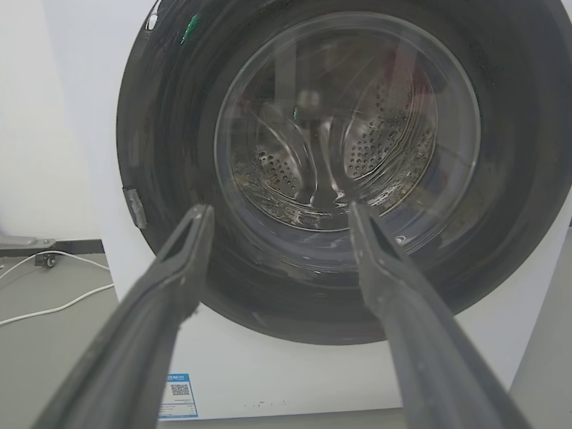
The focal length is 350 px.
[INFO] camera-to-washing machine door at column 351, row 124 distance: 43.3 cm
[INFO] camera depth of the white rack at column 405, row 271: can't see any white rack
